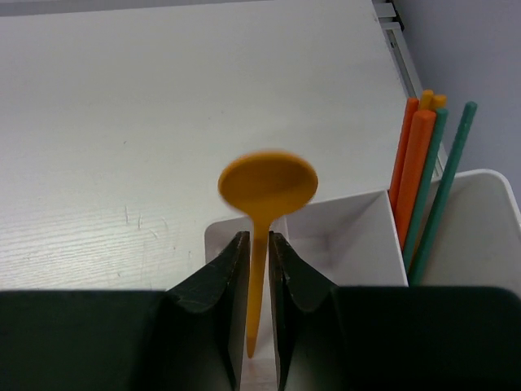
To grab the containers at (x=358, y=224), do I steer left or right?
Confirmed: right.
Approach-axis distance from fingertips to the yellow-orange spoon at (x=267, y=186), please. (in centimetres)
1.1 centimetres in the pointing direction.
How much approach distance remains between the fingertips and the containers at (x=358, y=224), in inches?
1.3 inches from the fingertips.
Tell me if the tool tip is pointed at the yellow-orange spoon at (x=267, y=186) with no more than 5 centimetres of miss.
yep
